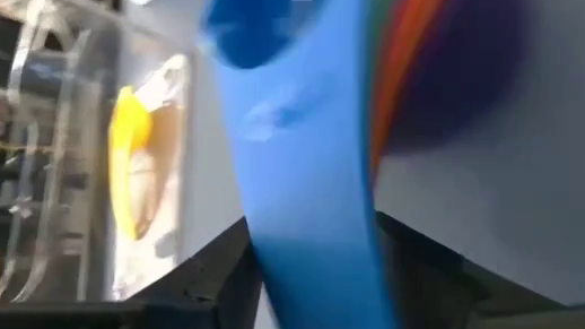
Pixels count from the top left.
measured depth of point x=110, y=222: 15.0 inches
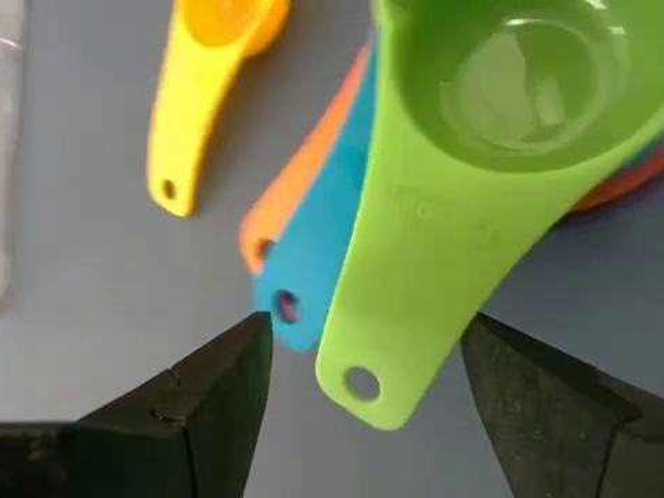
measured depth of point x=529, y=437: 3.0 inches
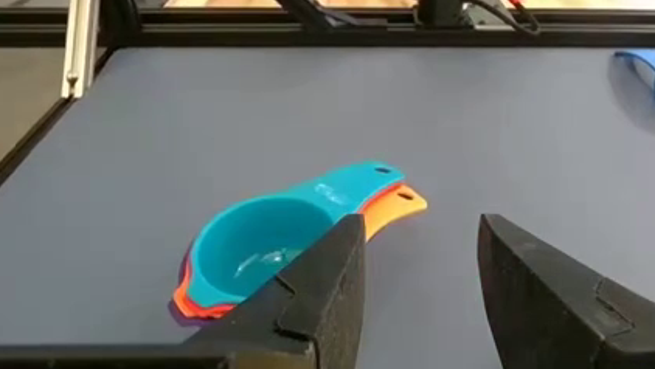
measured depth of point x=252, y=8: 23.1 inches
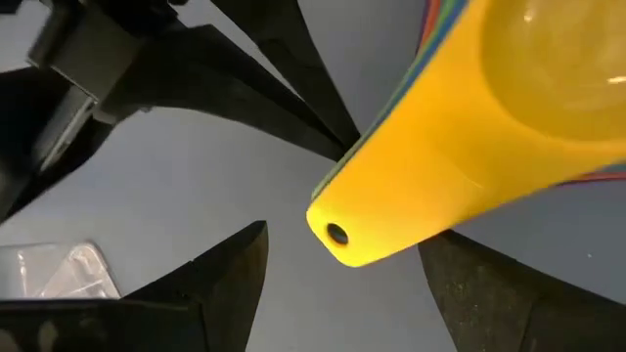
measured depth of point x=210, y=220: 8.2 inches
